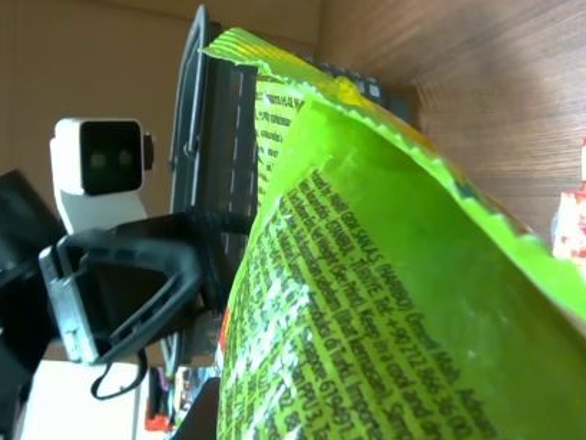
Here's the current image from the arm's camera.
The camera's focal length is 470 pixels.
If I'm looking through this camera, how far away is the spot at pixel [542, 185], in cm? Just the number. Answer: 41
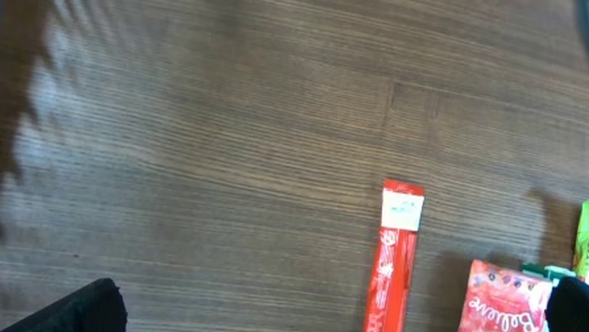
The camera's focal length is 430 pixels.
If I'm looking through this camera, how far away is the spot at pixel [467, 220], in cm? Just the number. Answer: 31
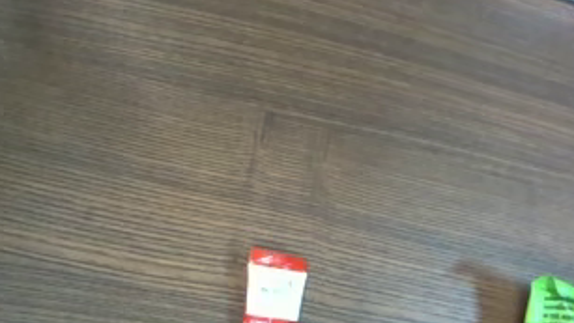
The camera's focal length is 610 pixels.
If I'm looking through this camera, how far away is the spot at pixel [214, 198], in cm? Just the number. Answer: 30
